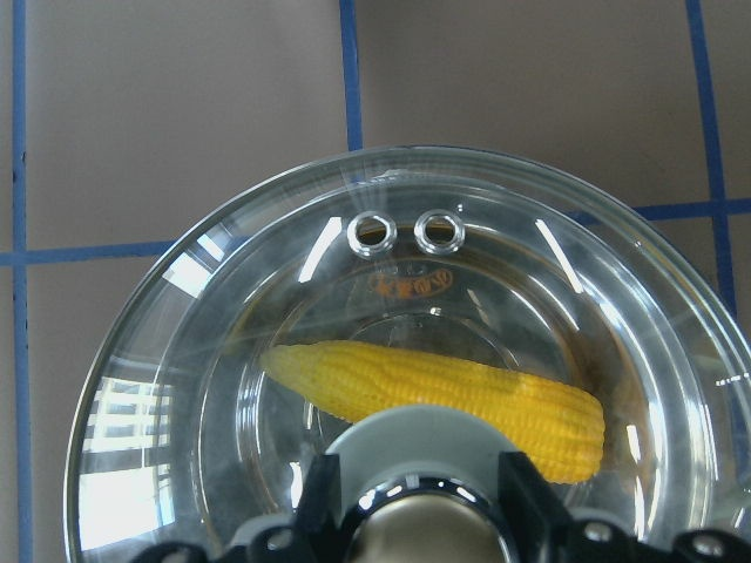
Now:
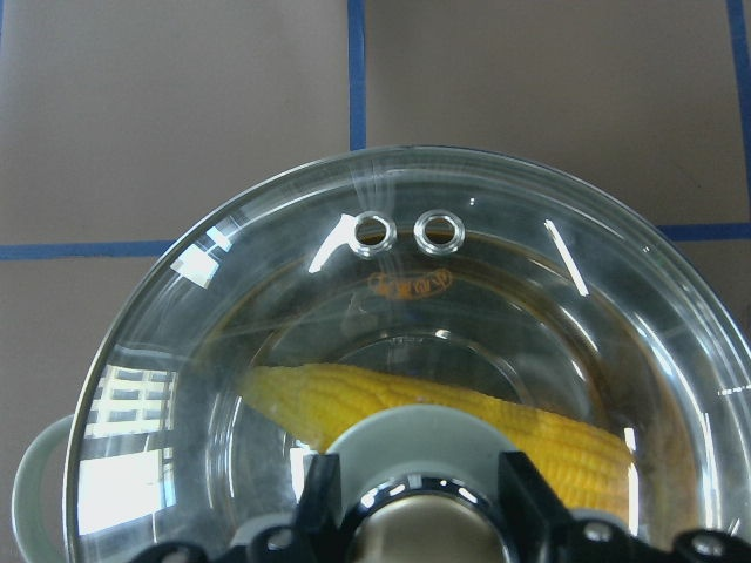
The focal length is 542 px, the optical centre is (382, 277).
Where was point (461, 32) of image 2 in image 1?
[445, 37]
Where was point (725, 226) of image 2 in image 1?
[688, 206]
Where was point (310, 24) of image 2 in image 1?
[306, 35]
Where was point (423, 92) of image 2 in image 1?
[412, 94]
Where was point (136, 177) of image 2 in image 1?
[156, 183]
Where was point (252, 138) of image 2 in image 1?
[259, 143]
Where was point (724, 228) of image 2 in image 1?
[687, 207]
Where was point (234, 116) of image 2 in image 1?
[241, 124]
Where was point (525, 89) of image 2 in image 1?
[504, 88]
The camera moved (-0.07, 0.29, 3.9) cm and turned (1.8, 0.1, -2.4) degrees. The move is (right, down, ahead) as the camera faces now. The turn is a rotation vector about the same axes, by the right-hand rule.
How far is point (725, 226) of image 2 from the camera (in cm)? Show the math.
In image 1: (688, 206)
Lens distortion: small
Corrected for the turn = (688, 206) rotated by (-1.8, -0.1, 2.4) degrees = (688, 236)
Shift in x = 688 - 725 = -37 px
Pixels from centre = 688 - 382 = 306 px
Depth = (focal length * move right - pixels from centre * move ahead) / shift = (542 * (-0.07) - 306 * 3.9) / (-37) = (-37.94 - 1193.4) / (-37) = -1231.34 / (-37) = 33.3 cm
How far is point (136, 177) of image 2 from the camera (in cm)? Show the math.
In image 1: (156, 183)
Lens distortion: small
Corrected for the turn = (156, 183) rotated by (-1.8, -0.1, 2.4) degrees = (160, 191)
Shift in x = 160 - 136 = 24 px
Pixels from centre = 160 - 382 = -222 px
Depth = (focal length * move right - pixels from centre * move ahead) / shift = (542 * (-0.07) - (-222) * 3.9) / 24 = (-37.94 - (-865.8)) / 24 = 827.86 / 24 = 34.5 cm
